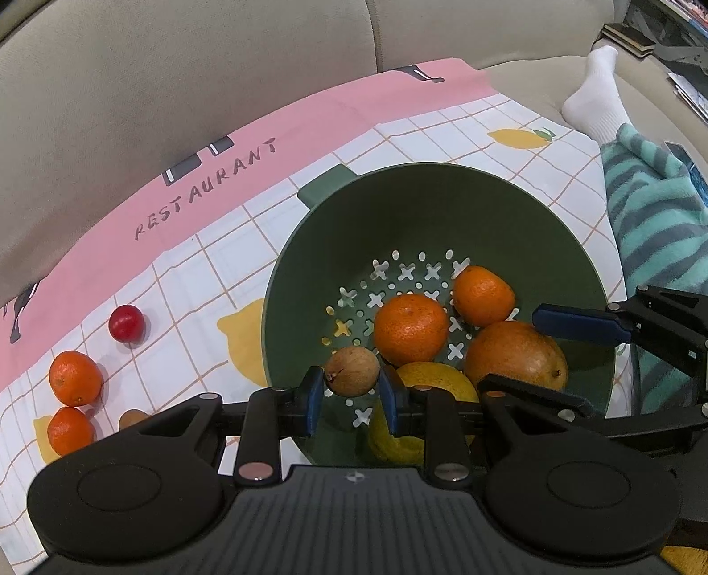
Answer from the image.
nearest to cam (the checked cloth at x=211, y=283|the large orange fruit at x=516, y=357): large orange fruit
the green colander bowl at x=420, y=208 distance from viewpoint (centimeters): 21.1
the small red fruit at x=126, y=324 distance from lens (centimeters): 20.9
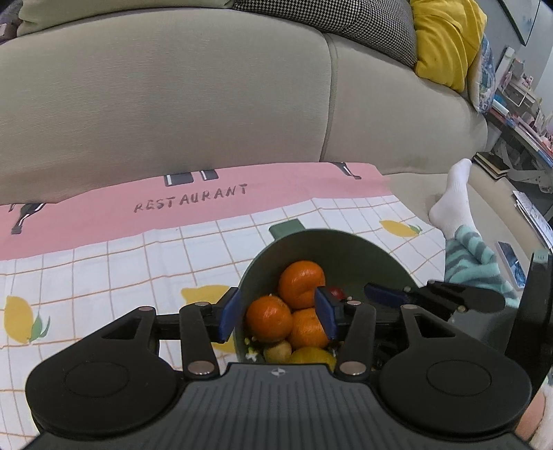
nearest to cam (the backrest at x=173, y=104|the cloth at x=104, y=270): cloth
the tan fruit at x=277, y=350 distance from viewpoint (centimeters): 21.3
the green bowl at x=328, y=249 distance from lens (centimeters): 26.2
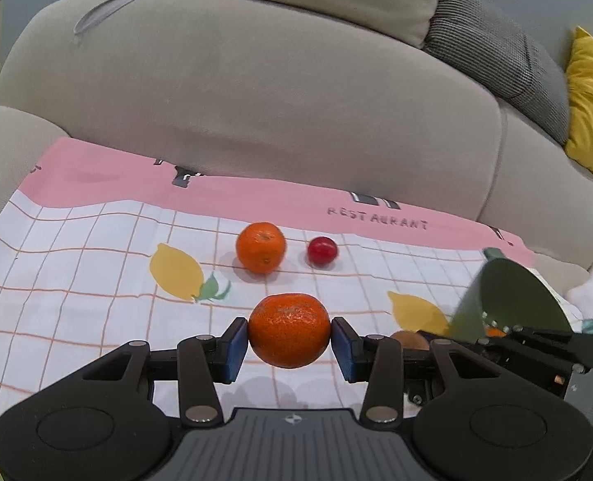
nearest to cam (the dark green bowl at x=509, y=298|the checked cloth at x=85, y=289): checked cloth
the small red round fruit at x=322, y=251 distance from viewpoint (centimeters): 30.8
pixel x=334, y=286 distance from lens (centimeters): 29.8
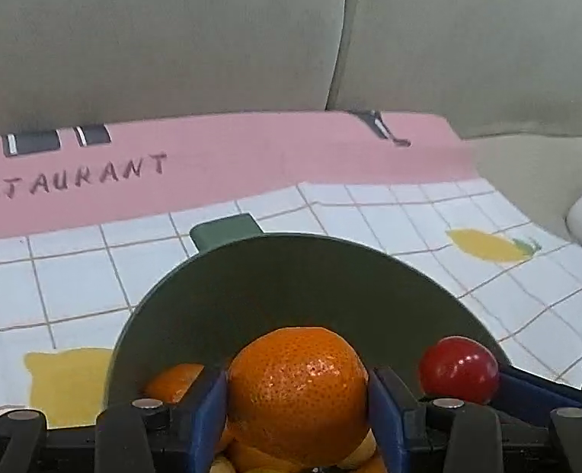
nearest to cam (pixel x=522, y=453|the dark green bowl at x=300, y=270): pixel x=522, y=453
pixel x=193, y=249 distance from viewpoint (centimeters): 36.3
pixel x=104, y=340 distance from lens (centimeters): 29.5
